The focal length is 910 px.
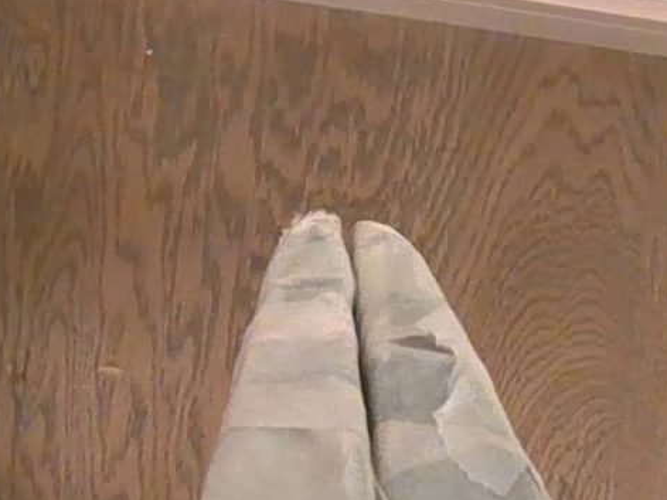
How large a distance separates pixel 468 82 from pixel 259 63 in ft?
0.441

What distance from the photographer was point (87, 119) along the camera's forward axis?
56.8 cm

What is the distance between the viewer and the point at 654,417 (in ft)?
1.983

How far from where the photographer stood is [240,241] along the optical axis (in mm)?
575

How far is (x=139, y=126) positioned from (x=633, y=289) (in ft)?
1.096

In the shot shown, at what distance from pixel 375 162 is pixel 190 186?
119mm

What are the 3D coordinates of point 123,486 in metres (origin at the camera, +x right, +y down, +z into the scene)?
(-0.131, 0.147, 0.553)

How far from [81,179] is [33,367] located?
0.121 metres

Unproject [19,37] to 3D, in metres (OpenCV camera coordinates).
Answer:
(-0.199, -0.133, 0.566)

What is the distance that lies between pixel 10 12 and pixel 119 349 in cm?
22.3

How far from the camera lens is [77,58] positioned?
1.871ft

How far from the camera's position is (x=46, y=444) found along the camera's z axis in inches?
21.58

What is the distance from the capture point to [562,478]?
0.591 meters

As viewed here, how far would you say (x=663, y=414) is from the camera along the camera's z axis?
0.605 m

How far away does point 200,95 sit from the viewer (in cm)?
57.9

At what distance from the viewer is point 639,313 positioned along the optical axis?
60.8cm

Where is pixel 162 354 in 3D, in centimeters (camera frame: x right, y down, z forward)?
(-10.8, 6.6, 56.2)
